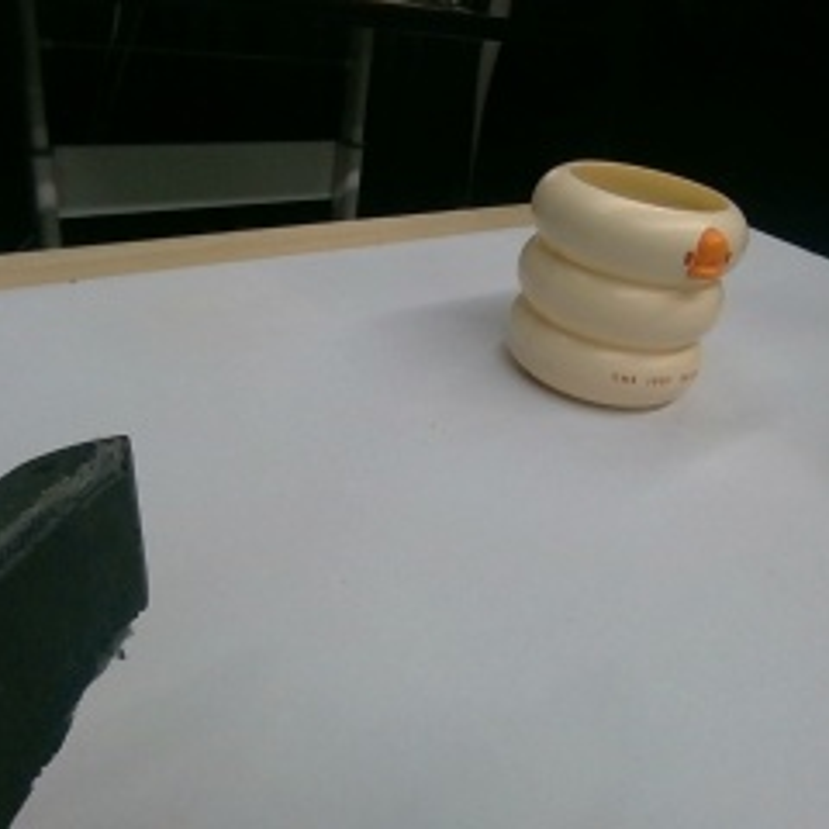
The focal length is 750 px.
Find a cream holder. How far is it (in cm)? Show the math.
Pixel: (637, 243)
Endpoints: (519, 260), (720, 310)
Size in the image = √((720 − 519)² + (310 − 260)²) = 207 px
Actual size ≈ 9.8 cm
Distance = focal length × actual size ÷ size in the image = 750 × 9.8 ÷ 207 = 35.5 cm
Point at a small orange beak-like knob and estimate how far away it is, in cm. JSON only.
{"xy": [709, 260], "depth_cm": 32.4}
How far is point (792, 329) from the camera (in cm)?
51.1
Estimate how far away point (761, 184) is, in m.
1.230
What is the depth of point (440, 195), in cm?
262.3
